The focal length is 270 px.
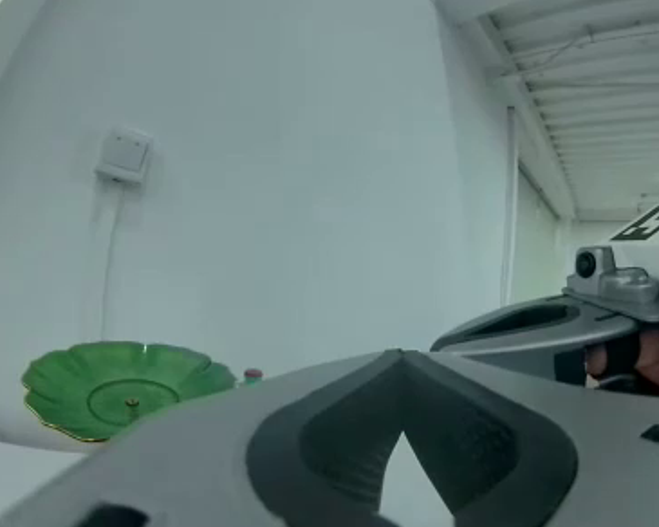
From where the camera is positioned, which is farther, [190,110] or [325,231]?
[325,231]

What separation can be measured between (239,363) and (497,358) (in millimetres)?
614

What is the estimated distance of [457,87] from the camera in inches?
41.65

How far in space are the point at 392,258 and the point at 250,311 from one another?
48.4cm

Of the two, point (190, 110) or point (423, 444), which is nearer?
point (423, 444)

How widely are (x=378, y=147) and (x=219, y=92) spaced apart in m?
0.486

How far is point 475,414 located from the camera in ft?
0.205

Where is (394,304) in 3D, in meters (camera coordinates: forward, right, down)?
(0.922, 0.218, 0.143)

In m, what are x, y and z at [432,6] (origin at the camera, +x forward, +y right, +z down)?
(0.871, 0.420, -1.207)

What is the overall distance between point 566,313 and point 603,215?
18.174ft

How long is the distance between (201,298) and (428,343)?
884mm

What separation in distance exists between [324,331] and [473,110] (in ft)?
4.385

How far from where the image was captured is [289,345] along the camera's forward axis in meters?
0.700

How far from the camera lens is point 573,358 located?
0.094 metres

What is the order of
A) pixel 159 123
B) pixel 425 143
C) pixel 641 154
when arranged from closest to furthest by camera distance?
pixel 159 123 → pixel 425 143 → pixel 641 154

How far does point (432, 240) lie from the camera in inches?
40.37

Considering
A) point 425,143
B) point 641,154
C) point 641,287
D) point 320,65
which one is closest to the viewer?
point 641,287

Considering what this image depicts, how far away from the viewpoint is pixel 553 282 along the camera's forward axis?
3580 mm

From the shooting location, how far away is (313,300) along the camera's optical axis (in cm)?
72.8

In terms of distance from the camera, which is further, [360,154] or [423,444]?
[360,154]

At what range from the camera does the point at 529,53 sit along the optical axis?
1.151 m

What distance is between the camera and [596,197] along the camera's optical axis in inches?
117.12

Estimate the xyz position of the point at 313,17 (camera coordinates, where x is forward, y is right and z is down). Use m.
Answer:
(0.587, -0.084, -0.672)
